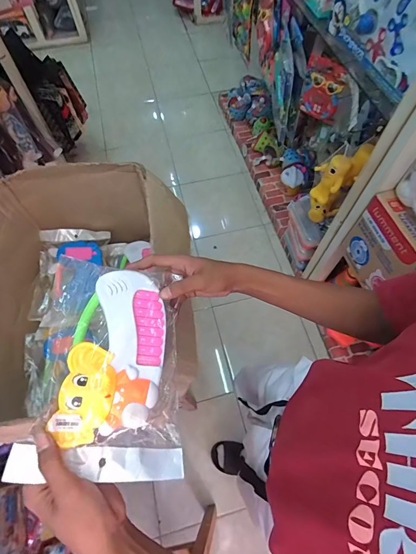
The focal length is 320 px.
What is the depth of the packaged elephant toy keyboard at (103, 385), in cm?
36.8
